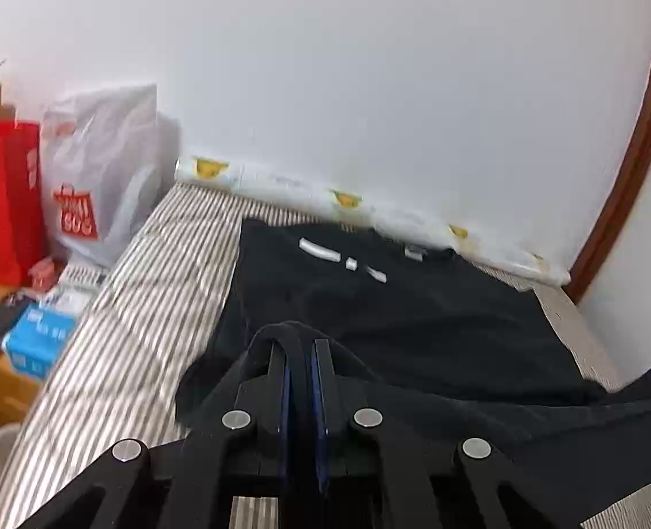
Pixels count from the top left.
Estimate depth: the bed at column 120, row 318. Approximately 30.6 centimetres.
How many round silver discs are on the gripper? There are four round silver discs.
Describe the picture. A black gripper holds part of a black garment spread on a striped surface, with a long white roll by the wall and bags and boxes to the left.
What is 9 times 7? 9 times 7 is 63.
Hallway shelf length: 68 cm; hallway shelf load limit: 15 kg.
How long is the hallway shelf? The hallway shelf is 68 cm long.
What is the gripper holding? black fabric
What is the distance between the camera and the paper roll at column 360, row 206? 61.9 centimetres, roughly.
